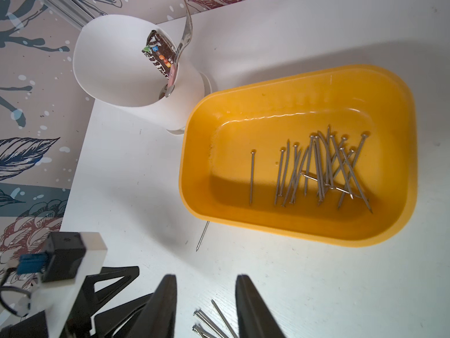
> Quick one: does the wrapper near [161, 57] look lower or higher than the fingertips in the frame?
higher
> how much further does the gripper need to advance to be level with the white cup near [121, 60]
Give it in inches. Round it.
11
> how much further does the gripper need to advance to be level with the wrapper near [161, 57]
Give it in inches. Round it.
11
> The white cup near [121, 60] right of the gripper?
no
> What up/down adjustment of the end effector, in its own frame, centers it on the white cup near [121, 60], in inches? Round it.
up 4
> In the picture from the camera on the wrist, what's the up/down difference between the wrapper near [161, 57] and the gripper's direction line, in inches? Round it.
up 4
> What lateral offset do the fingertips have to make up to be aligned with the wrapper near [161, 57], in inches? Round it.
left 3
